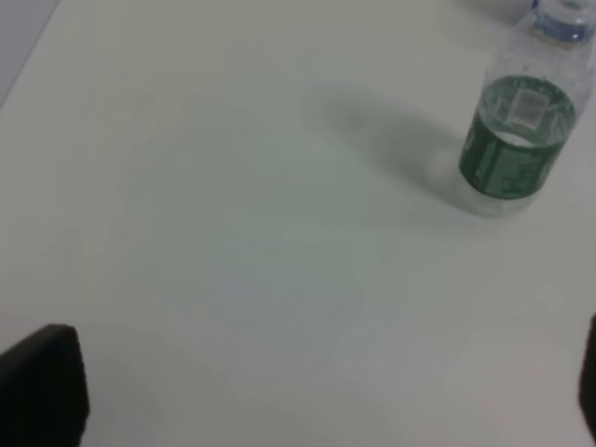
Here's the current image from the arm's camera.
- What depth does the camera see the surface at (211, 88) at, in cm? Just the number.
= 50.7
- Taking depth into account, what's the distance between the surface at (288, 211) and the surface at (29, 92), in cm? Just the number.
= 24.5
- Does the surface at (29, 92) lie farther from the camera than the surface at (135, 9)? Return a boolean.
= False
